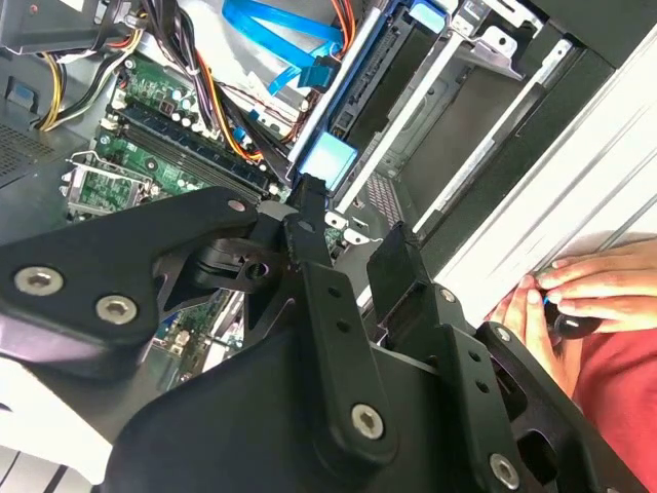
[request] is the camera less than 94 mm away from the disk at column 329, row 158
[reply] No
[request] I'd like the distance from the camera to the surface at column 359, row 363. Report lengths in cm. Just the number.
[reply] 7.2
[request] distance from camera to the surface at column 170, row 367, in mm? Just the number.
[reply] 414
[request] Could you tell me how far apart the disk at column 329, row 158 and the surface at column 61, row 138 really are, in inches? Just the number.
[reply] 10.7
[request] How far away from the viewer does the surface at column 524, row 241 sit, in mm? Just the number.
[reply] 420
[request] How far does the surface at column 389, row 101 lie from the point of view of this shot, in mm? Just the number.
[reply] 208
